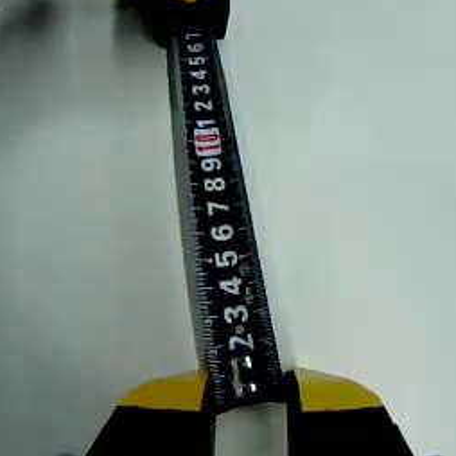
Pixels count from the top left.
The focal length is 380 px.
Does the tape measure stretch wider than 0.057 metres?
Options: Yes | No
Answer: No
